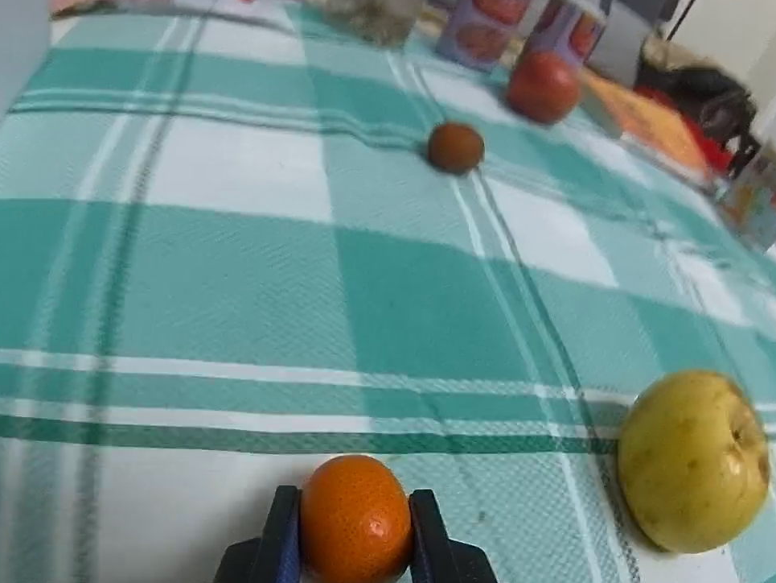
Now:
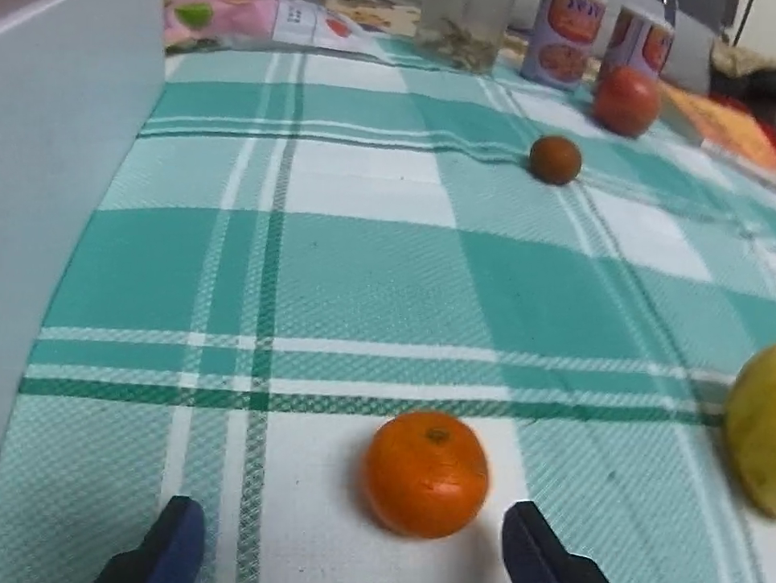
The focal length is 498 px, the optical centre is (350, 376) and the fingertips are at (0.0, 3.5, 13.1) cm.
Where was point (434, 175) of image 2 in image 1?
[317, 162]
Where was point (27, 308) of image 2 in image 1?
out of view
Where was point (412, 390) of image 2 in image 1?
[260, 421]
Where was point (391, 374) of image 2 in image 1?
[238, 401]
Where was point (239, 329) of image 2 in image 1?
[78, 347]
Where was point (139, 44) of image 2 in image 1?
[19, 11]
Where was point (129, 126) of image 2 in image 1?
out of view
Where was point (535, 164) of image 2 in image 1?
[432, 152]
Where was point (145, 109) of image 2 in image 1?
[21, 80]
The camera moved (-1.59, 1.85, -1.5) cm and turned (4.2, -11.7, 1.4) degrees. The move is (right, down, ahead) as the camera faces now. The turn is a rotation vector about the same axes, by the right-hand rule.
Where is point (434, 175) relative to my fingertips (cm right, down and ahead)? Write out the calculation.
Same point in image 1: (317, 162)
Lens distortion: small
Without the rotation = (317, 162) rotated by (-4.2, 11.7, -1.4) degrees = (414, 203)
Shift in y = 203 - 175 = 28 px
Pixels from centre = 203 - 376 = -173 px
Depth = (focal length * move down - pixels from centre * move ahead) / shift = (498 * 1.85 - (-173) * (-1.5)) / 28 = (921.3 - 259.5) / 28 = 661.8 / 28 = 23.6 cm
Right of the camera ≈ 4.3 cm
Down from the camera ≈ -10.2 cm
Offset = (right, down, depth) - fingertips = (4.3, -10.2, 23.6) - (0.0, 3.5, 13.1) = (4.3, -13.7, 10.5) cm
Would the fingertips close on that exact spot? no
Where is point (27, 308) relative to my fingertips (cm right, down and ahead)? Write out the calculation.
Same point in image 1: out of view, so can't triangulate
Estimated depth ≈ 14.0 cm
Right of the camera ≈ -10.8 cm
Down from the camera ≈ -2.3 cm
Offset = (right, down, depth) - fingertips = (-10.8, -2.3, 14.0) - (0.0, 3.5, 13.1) = (-10.8, -5.8, 0.9) cm
Would the fingertips close on that exact spot? no
